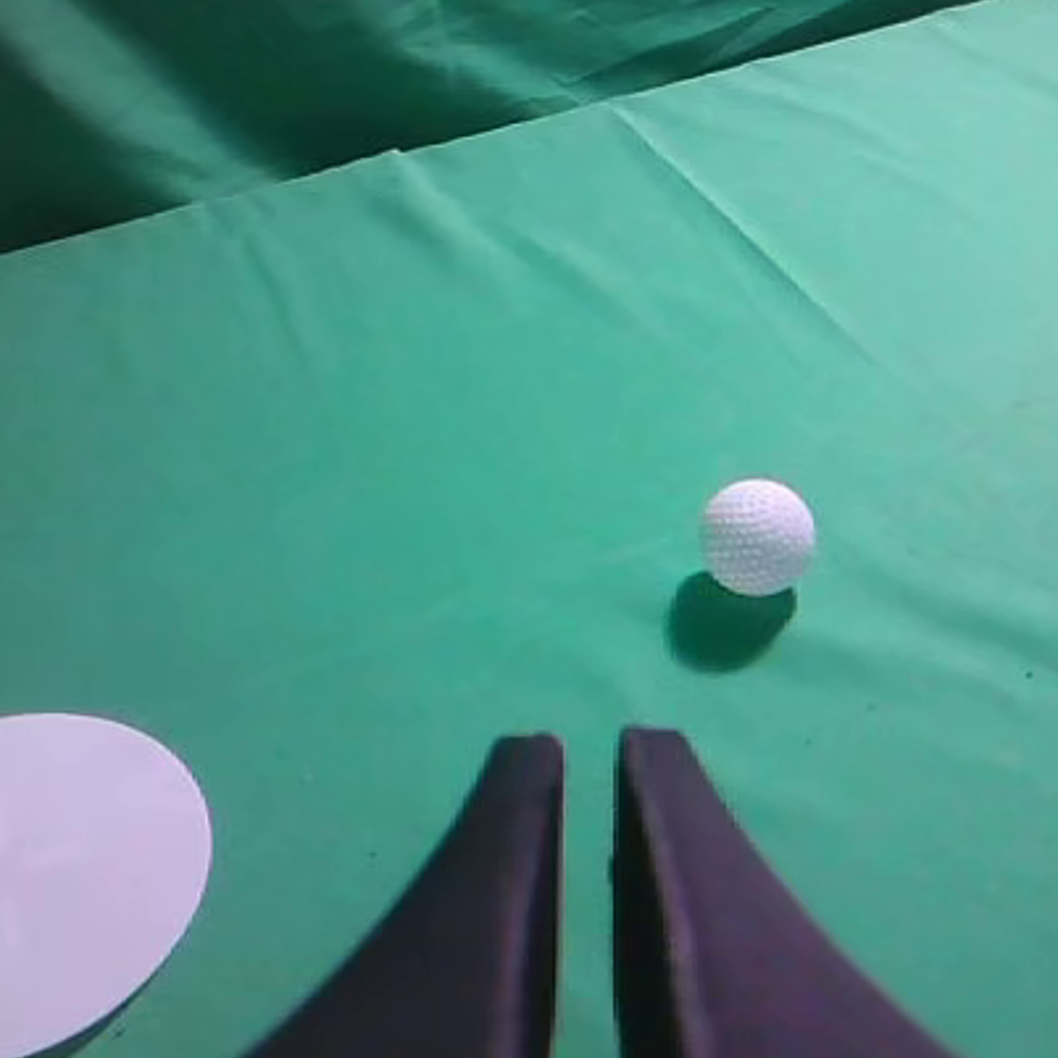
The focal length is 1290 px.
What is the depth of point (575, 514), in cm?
49.5
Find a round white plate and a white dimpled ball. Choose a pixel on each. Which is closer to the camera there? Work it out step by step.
Round white plate: at (11, 875), depth: about 38.6 cm
White dimpled ball: at (756, 527), depth: about 43.0 cm
Compare the depths: 38.6 < 43.0
Closer: round white plate
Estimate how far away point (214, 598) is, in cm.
47.8
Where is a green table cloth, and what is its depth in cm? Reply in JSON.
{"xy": [311, 480], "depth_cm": 52.6}
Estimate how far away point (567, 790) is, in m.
0.398
